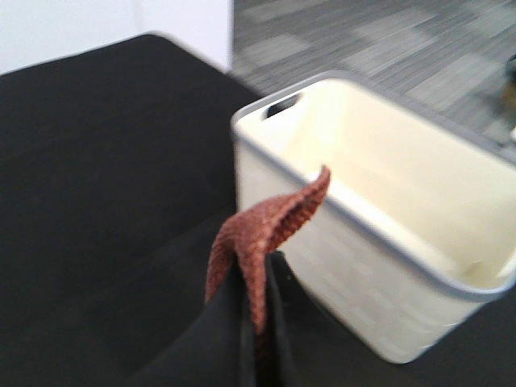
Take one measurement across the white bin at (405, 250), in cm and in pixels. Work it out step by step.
Real size ≈ 38.4 cm
Edges: (294, 86), (476, 309)
Apparent size = √((476 - 294)² + (309 - 86)²) = 288 px
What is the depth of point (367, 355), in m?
0.07
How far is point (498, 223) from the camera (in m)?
0.57
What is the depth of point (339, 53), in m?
2.84
